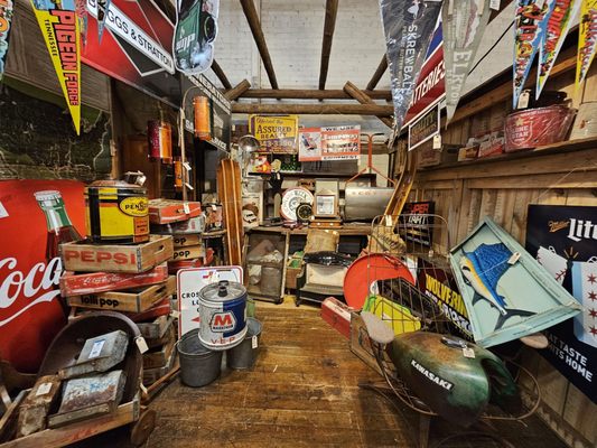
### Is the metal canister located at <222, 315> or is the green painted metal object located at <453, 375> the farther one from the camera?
The metal canister

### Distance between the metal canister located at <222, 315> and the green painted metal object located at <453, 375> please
98 centimeters

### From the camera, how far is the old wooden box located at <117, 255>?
123 centimeters

